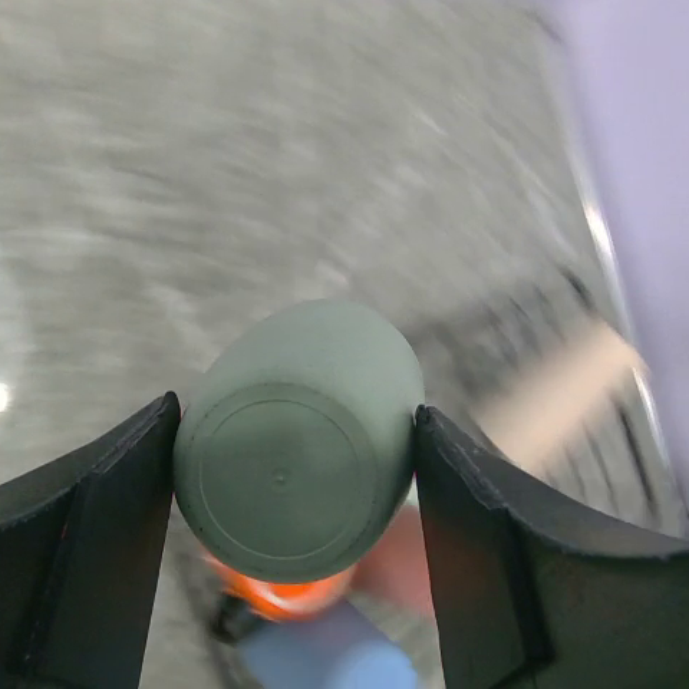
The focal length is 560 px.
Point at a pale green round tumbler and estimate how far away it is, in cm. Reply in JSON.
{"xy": [292, 455], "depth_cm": 12.5}
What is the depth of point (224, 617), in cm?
39.2
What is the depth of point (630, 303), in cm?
70.9
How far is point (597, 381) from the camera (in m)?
0.446
